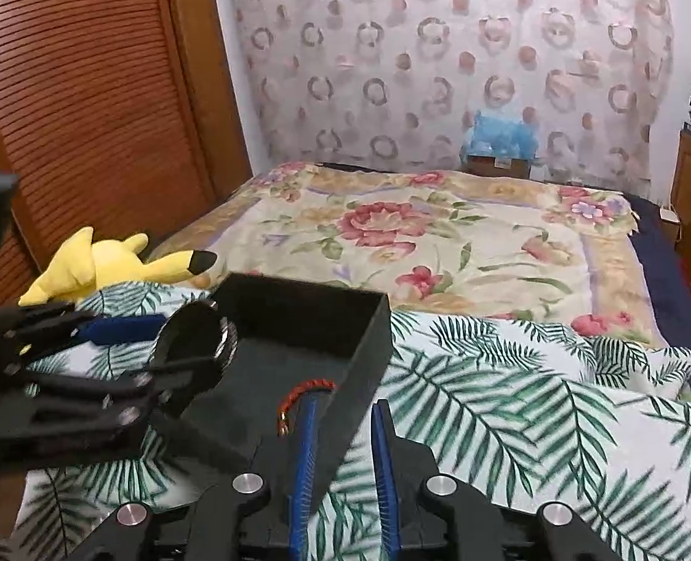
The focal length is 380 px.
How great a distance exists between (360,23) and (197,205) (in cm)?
126.6

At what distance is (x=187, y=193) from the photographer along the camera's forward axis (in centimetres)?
125.4

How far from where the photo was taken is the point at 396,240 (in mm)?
980

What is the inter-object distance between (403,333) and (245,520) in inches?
15.76

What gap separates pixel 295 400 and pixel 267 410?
2.0 cm

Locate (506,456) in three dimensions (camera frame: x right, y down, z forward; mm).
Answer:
(94, 99, 187)

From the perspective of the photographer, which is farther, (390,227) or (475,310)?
(390,227)

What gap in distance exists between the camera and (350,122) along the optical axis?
6.552ft

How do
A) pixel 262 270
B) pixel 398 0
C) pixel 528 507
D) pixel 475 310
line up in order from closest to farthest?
pixel 528 507 < pixel 475 310 < pixel 262 270 < pixel 398 0

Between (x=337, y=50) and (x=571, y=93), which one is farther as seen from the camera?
(x=337, y=50)

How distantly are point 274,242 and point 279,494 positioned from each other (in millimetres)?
1011

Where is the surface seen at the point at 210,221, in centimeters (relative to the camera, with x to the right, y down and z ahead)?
(-42.0, -19.0, 113.0)

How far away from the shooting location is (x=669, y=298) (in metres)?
0.65

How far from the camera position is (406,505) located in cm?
7.1

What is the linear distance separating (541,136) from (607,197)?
74.5 centimetres

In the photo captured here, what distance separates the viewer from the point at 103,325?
18.7 centimetres

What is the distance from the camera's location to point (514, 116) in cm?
164.7

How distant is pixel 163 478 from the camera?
0.670ft

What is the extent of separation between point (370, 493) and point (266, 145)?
237.4 centimetres

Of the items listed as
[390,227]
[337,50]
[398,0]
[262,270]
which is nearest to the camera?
[262,270]

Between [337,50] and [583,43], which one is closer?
[583,43]

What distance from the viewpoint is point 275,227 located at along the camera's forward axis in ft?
3.71

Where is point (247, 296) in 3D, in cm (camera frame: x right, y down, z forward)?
(-7.5, 1.1, 28.3)
